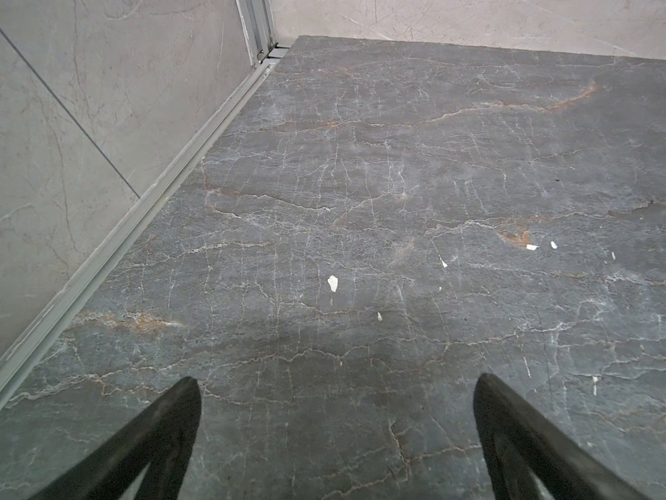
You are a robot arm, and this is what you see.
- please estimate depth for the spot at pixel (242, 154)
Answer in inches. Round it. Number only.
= 10
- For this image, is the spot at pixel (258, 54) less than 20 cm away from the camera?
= No.
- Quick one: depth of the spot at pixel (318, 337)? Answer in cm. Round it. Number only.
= 16
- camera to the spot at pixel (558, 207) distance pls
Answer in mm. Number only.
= 193
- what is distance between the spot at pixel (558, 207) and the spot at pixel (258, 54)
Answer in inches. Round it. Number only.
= 16
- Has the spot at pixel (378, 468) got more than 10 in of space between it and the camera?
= No.
